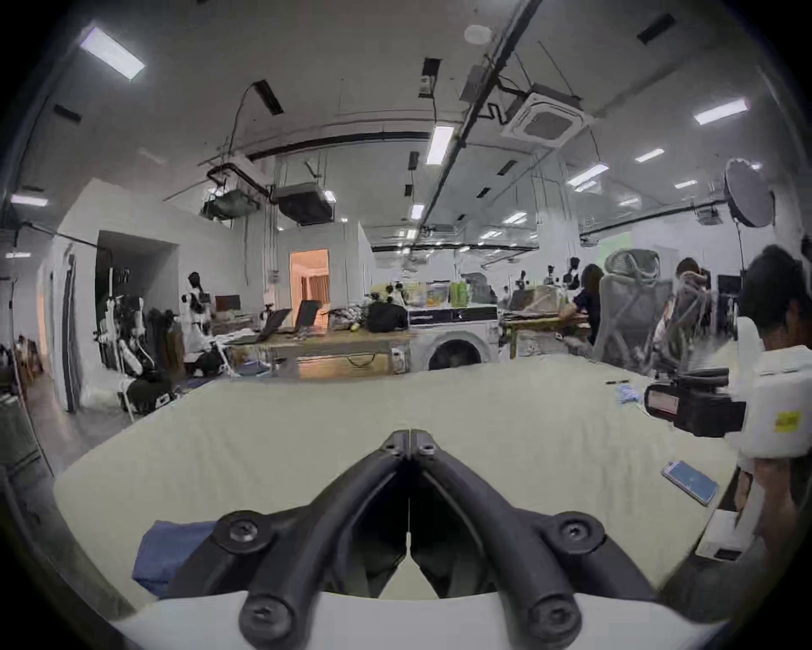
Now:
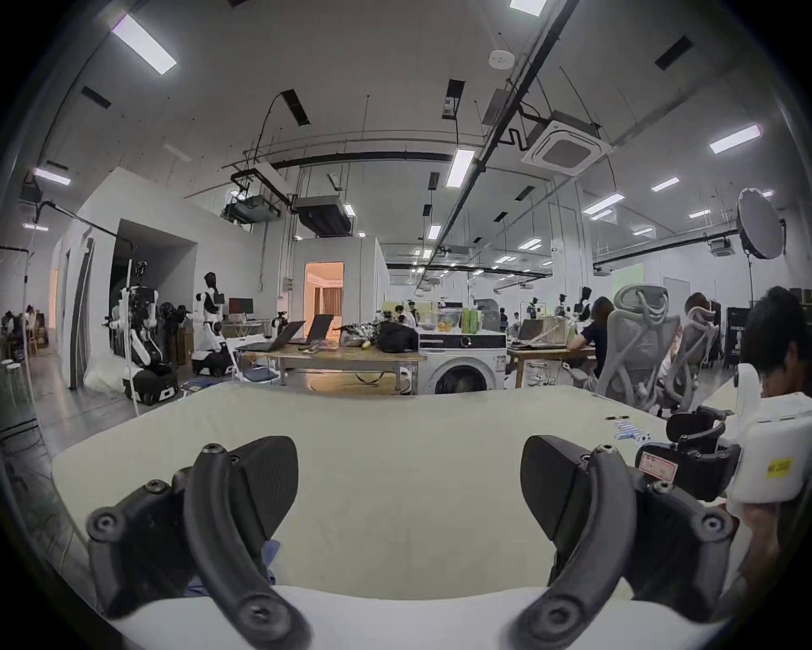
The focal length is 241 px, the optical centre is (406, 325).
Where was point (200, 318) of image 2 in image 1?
[188, 320]
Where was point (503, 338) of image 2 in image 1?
[493, 309]
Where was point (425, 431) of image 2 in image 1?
[422, 408]
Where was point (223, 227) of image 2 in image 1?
[203, 226]
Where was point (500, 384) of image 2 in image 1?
[494, 356]
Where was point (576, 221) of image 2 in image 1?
[560, 193]
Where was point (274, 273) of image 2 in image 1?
[259, 266]
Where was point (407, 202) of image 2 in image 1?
[387, 183]
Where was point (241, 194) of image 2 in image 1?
[219, 190]
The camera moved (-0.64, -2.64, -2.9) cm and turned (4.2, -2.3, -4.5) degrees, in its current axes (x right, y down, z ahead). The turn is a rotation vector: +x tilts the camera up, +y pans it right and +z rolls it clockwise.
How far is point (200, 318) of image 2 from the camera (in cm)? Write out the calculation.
Same point in image 1: (188, 320)
Lens distortion: too large to triangulate
Estimated depth ≈ 267.6 cm
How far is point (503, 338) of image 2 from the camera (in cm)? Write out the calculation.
Same point in image 1: (493, 309)
Lens distortion: small
Without the rotation = (493, 309) rotated by (-4.2, 2.3, 4.5) degrees = (504, 334)
Parallax in y = 334 - 338 = -4 px, too small to triangulate
Estimated depth ≈ 148.9 cm
